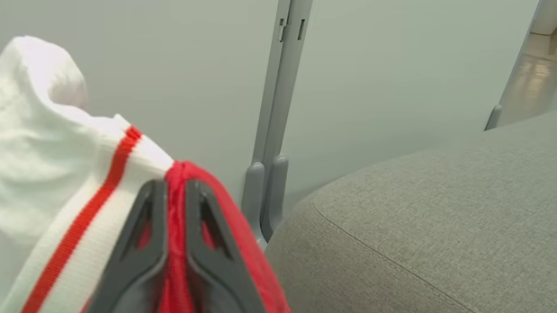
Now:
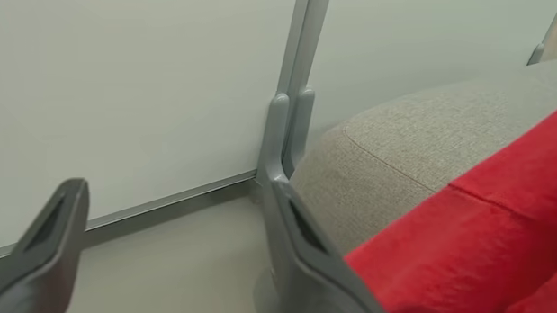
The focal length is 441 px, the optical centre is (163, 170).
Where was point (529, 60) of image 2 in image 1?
[487, 123]
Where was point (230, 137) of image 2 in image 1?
hidden
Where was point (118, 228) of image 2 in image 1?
hidden
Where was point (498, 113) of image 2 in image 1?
[451, 184]
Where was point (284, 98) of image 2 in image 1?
[260, 166]
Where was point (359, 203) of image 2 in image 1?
[328, 274]
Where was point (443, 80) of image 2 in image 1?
[409, 142]
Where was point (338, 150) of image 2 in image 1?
[307, 222]
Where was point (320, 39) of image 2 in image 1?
[290, 112]
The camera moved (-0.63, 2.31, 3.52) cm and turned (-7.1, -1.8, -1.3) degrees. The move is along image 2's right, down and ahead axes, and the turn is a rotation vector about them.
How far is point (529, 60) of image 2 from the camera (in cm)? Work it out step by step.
Same point in image 1: (487, 123)
Lens distortion: too large to triangulate
Depth by eye ≈ 124.8 cm
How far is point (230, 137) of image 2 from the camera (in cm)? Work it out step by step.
Same point in image 1: hidden, so can't triangulate
Depth by eye ≈ 76.7 cm
